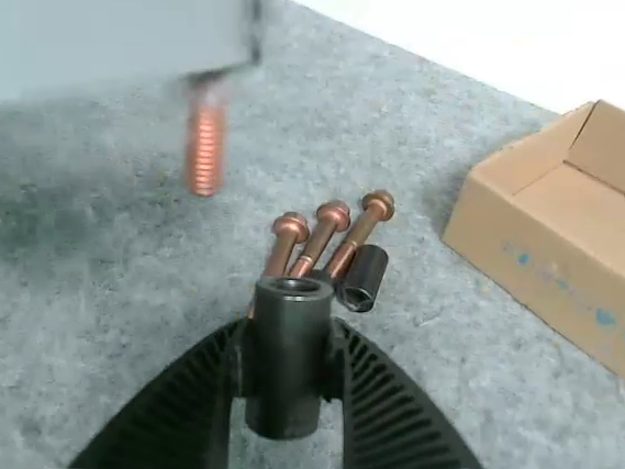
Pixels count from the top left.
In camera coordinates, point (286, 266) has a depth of 254 mm.
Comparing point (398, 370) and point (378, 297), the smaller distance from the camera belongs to point (398, 370).
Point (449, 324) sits 242 mm from the camera.
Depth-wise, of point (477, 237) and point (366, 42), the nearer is point (477, 237).
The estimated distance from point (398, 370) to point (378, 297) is 145 mm.
